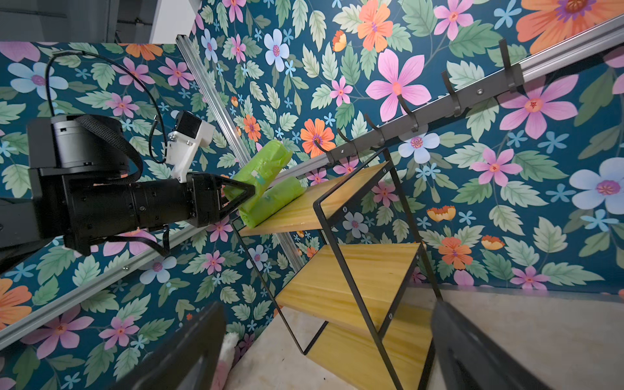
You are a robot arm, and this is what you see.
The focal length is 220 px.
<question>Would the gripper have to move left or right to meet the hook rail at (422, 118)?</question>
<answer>Right</answer>
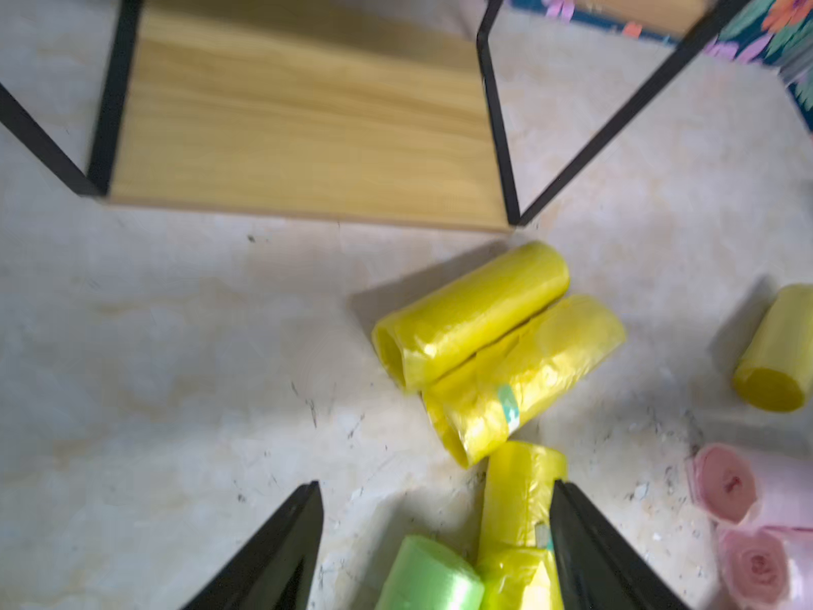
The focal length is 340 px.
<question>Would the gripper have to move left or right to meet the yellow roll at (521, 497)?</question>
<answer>Right</answer>
